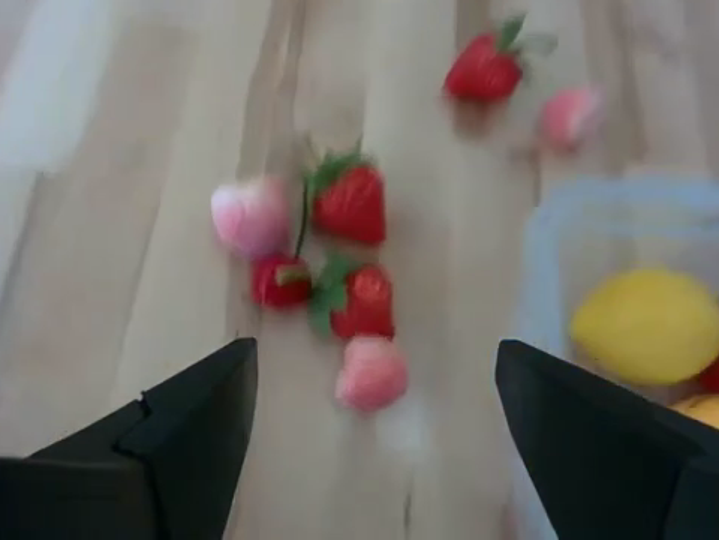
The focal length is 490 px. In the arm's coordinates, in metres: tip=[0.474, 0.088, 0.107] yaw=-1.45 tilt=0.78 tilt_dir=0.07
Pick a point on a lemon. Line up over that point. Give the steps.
Lemon: at (653, 324)
Where the gripper would land: (355, 412)
Gap right in the picture ≈ 0.106 m
Gap up in the picture ≈ 0.026 m
Picture right, in the arm's axes = (cos(yaw), sin(yaw)) = (cos(-1.45), sin(-1.45)) = (0.121, -0.993)
Picture up, in the arm's axes = (-sin(yaw), cos(yaw)) = (0.993, 0.121)
Move = gap right × picture right + gap up × picture up = 0.106 × (0.121, -0.993) + 0.026 × (0.993, 0.121) = (0.039, -0.102) m
Target = tip + move = (0.474, 0.088) + (0.039, -0.102) = (0.513, -0.014) m
Length of the move = √(0.039² + (-0.102)²) = 0.109 m
Already lined up (within 0.02 m)? 0.109 ≥ 0.02, so no
